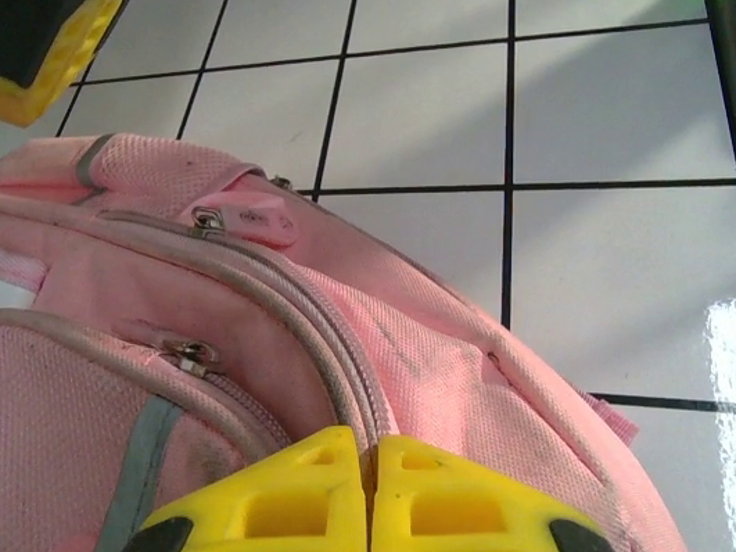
the spot at (341,36) camera depth - 34.3 cm
the spot at (200,336) z-depth - 14.8 cm
the spot at (571,493) distance from lens - 12.0 cm
closer: the spot at (452,490) or the spot at (117,473) - the spot at (452,490)
the spot at (298,83) depth - 33.5 cm
the spot at (664,364) camera distance - 21.9 cm
direct distance the spot at (117,473)–the spot at (452,490) - 9.6 cm
